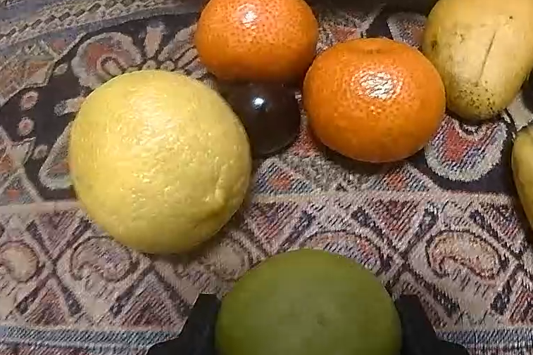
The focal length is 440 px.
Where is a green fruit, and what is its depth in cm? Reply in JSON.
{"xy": [310, 332], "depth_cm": 9.0}
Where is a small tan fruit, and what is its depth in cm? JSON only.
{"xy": [486, 34], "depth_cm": 14.7}
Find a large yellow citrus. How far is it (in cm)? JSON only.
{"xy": [161, 164], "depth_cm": 10.7}
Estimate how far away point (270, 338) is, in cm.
9.0
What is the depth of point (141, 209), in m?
0.108
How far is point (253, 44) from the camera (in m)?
0.141
